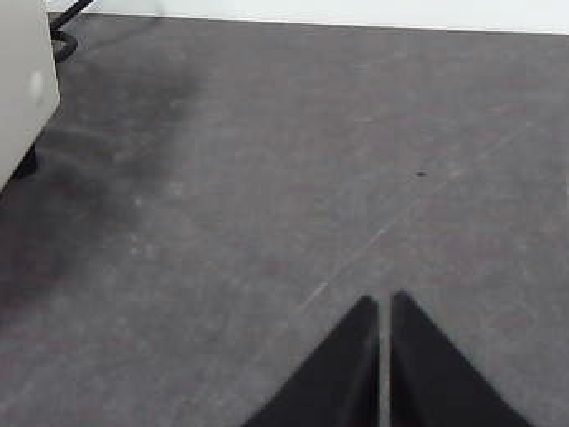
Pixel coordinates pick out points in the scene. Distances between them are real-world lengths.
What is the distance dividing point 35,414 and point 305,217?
0.553 ft

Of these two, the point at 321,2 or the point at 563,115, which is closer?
the point at 563,115

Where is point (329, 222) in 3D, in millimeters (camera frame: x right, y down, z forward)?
(25, 5, 414)

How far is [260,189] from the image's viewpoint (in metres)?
0.44

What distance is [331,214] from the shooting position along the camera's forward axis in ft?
1.38

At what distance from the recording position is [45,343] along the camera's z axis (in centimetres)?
33.8

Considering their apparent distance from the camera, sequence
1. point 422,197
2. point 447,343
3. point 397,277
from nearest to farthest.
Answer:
point 447,343
point 397,277
point 422,197

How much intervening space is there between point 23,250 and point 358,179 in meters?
0.18

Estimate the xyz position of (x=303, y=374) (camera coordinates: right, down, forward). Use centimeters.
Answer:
(0.3, 2.0, 9.6)

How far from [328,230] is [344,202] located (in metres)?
0.03

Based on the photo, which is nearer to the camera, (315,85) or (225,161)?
(225,161)

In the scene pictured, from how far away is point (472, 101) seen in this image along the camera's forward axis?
1.803 feet

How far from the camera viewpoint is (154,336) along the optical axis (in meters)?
0.34

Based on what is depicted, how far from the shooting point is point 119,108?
1.751ft

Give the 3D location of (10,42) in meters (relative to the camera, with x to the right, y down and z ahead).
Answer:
(-0.134, -0.086, 0.384)

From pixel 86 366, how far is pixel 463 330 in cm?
16.1

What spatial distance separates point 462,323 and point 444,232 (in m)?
0.07

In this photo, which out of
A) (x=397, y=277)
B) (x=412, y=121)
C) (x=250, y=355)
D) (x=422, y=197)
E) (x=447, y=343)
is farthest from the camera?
(x=412, y=121)

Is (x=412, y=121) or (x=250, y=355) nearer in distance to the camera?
(x=250, y=355)

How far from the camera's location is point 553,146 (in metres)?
0.49

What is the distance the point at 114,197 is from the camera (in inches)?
17.15

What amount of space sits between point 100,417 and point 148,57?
37.4 centimetres

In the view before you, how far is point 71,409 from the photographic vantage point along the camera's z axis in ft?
1.00
